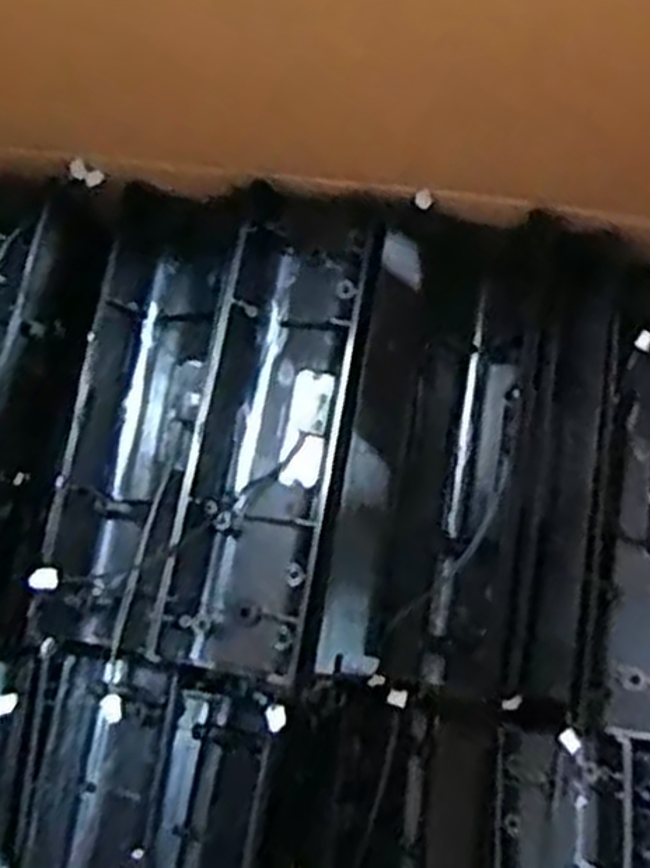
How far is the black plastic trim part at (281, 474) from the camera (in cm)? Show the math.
Endpoints: (318, 201), (224, 675)
True size ≈ 25.3 cm
Size in the image = √((318 − 224)² + (675 − 201)²) = 483 px
Focal length ≈ 1060 px
Depth = focal length × true size ÷ size in the image = 1060 × 25.3 ÷ 483 = 55.5 cm
